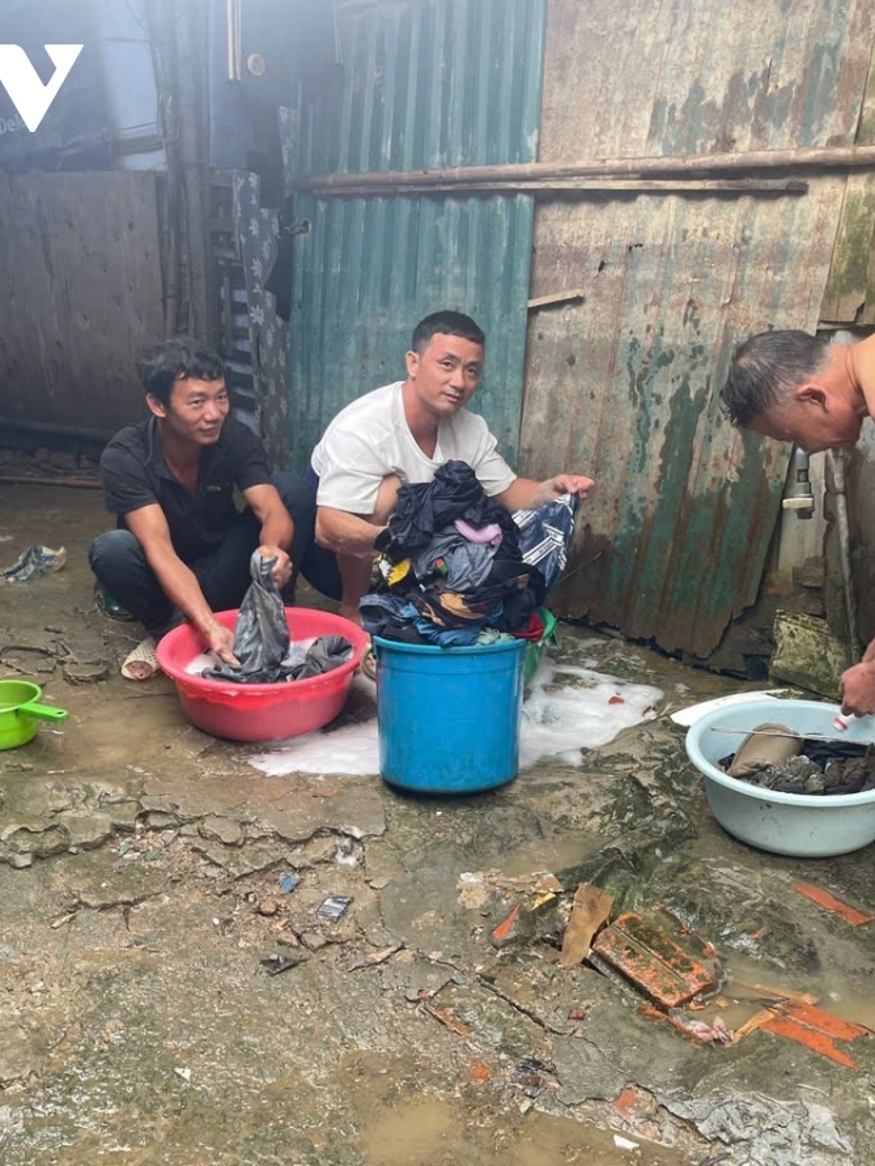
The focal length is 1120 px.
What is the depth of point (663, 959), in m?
2.762
